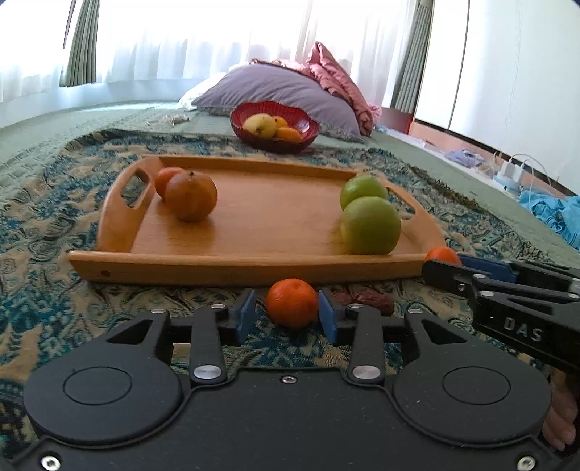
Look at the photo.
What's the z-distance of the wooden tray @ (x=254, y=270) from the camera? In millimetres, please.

191

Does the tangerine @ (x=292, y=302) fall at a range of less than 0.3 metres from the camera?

Yes

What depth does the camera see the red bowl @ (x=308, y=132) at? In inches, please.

25.2

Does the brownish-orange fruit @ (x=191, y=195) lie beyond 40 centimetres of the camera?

No

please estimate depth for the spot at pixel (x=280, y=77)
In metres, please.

0.989

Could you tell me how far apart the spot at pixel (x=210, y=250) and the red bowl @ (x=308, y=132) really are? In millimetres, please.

499

